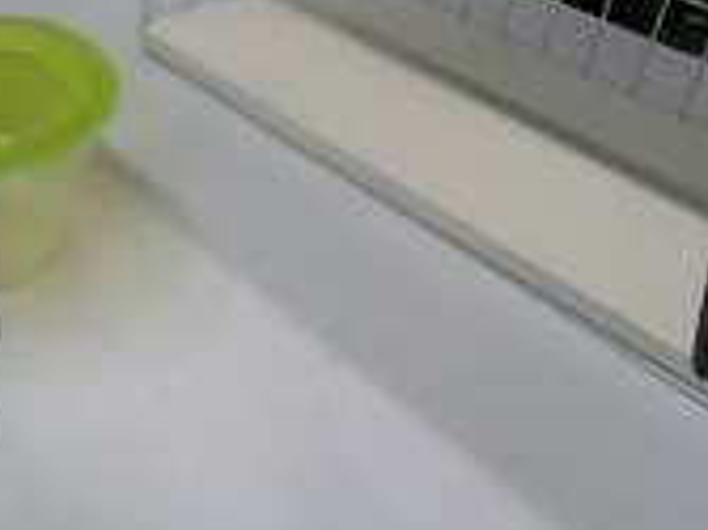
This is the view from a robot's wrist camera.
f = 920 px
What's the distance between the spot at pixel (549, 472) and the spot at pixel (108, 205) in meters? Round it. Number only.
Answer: 0.18
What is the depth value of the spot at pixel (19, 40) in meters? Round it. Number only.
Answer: 0.31
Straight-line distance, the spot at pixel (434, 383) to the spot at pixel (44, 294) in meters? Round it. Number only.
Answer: 0.13
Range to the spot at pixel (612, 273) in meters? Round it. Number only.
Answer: 0.35
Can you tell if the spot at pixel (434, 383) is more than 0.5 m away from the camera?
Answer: No.
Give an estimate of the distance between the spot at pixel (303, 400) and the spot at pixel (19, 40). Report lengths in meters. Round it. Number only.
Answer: 0.16
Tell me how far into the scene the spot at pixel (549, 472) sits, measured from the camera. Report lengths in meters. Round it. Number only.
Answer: 0.28
